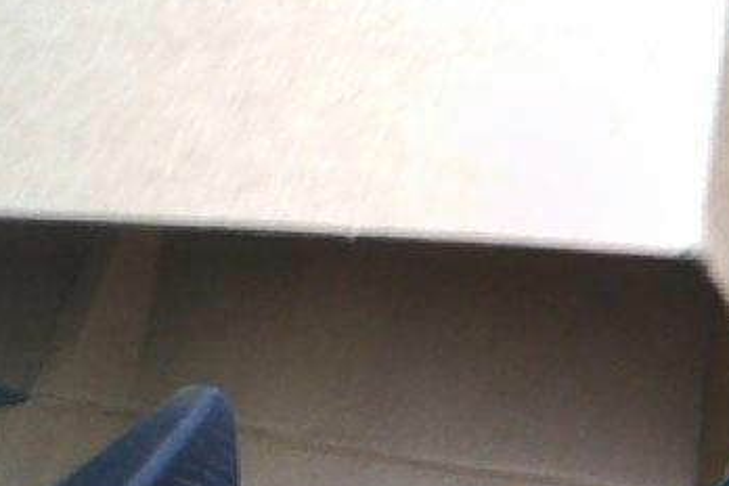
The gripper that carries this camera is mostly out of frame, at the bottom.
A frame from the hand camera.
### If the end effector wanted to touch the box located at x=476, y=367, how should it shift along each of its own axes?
0.3 inches left, 5.2 inches down, 9.8 inches forward

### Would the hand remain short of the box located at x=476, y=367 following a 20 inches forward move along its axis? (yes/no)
no

